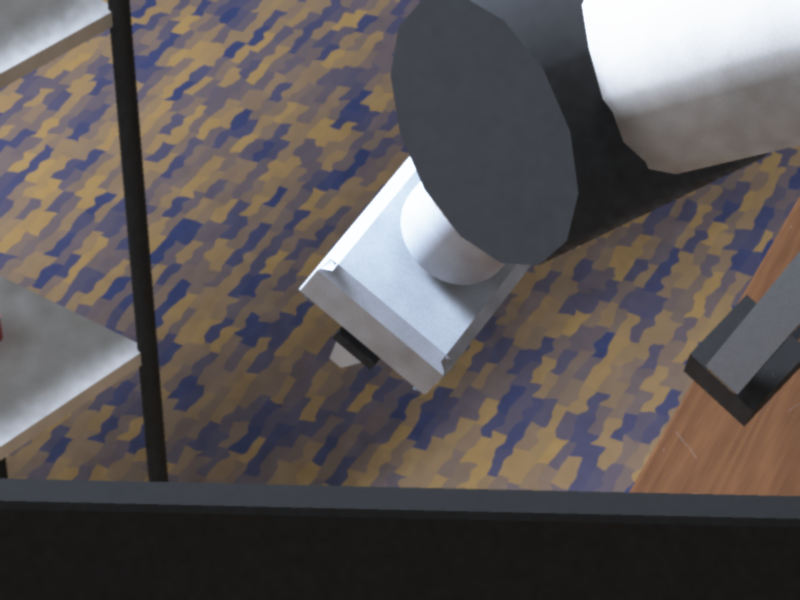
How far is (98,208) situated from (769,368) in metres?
1.887

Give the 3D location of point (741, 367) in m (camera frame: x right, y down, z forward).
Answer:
(0.141, 0.028, 1.159)

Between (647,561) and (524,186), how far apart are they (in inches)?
15.45

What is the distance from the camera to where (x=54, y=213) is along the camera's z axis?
298.8cm

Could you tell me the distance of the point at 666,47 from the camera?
806mm

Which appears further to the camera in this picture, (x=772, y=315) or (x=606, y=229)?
(x=772, y=315)

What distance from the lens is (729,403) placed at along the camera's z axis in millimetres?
1190

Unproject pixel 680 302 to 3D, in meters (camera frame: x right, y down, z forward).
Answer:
(0.283, 0.003, 2.833)

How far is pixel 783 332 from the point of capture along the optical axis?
1.144 m

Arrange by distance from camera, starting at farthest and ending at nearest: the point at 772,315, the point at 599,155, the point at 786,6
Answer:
the point at 772,315, the point at 599,155, the point at 786,6

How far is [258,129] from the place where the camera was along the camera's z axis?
3123 millimetres

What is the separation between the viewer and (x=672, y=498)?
471 millimetres

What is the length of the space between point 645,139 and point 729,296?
202.4 centimetres

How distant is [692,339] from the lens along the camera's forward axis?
2780 mm

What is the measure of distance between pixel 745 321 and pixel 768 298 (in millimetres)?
15

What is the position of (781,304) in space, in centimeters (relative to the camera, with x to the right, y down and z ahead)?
(15.5, 0.2, 114.0)

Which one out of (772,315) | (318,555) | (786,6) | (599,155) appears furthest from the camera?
(772,315)

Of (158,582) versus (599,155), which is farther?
(599,155)

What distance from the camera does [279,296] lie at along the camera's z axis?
285.4cm

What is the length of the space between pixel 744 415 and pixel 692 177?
12.93 inches

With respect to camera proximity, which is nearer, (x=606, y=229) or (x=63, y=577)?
(x=63, y=577)

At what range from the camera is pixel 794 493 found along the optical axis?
124.9cm

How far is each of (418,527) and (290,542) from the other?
0.87 inches
